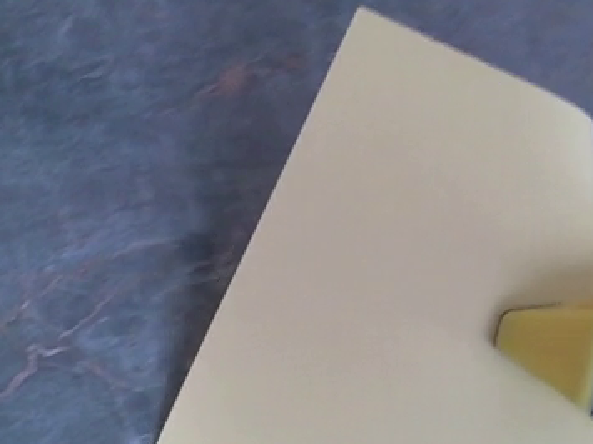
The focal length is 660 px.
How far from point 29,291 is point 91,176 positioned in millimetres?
49

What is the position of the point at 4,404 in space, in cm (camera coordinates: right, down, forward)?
(-9.6, 6.0, 20.8)

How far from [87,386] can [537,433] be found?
16.8 cm

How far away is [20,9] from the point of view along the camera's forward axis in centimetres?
23.2

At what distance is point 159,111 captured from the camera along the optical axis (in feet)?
0.892

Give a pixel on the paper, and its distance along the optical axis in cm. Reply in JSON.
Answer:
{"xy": [405, 371], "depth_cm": 24.5}

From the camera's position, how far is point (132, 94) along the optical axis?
263mm

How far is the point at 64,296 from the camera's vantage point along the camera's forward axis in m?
0.229

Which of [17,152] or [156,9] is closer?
[17,152]

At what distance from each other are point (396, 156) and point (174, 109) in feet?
0.310

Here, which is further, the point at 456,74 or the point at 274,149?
the point at 274,149

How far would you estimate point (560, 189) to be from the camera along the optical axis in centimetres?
25.7

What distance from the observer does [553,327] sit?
22.5cm

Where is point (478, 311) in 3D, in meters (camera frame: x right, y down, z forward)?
(0.069, 0.034, 0.249)

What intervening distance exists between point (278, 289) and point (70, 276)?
7.5 centimetres

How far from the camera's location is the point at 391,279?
25.0 cm

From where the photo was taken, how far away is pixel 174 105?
0.913ft
